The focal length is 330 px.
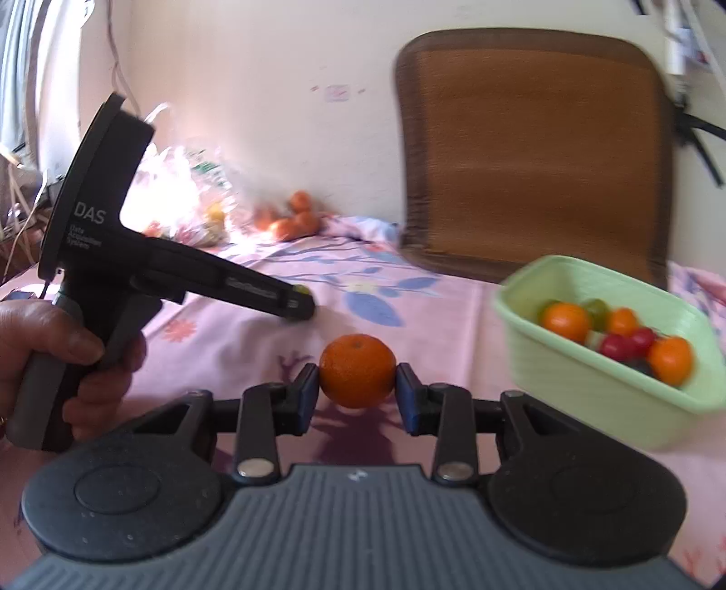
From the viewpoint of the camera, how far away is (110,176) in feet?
0.39

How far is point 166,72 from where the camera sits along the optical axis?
520 mm

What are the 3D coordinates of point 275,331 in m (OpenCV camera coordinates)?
(-0.059, 0.030, 0.249)

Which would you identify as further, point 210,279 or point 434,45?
point 434,45

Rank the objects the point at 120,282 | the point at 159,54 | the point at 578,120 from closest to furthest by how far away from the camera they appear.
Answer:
1. the point at 120,282
2. the point at 578,120
3. the point at 159,54

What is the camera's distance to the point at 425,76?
36.6cm

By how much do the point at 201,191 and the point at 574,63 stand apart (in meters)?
0.54

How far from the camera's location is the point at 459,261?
0.38 metres

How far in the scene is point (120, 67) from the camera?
1.704 feet

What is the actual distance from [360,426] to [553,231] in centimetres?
35.1

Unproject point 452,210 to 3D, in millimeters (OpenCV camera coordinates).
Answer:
(130, -106, 425)

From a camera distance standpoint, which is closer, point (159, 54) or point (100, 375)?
point (100, 375)

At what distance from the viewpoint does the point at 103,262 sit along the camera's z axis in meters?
0.12

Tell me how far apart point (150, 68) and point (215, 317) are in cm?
66.8

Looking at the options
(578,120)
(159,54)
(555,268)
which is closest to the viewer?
(555,268)

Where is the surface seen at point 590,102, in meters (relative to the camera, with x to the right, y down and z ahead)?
(0.285, -0.227, 0.287)

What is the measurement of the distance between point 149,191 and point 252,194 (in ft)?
0.59

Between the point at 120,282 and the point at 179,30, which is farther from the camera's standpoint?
the point at 179,30

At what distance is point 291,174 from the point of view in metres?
0.52

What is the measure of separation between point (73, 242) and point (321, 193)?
16.88 inches

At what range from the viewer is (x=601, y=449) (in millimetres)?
52

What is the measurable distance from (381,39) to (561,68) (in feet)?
0.80

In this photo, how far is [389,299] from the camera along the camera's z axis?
0.30m
